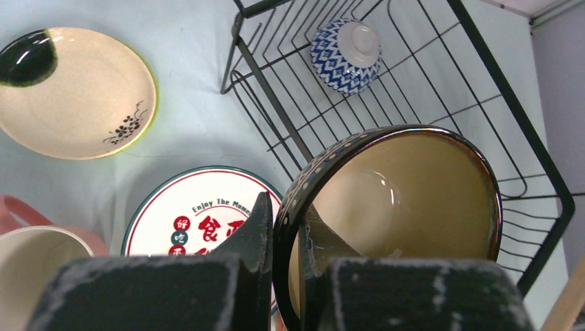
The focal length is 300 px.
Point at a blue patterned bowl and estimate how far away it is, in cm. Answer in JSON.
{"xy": [346, 52], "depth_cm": 40.9}
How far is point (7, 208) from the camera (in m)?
0.239
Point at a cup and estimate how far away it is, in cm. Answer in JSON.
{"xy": [41, 246], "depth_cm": 27.0}
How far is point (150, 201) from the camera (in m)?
0.318
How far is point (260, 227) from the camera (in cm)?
9.9
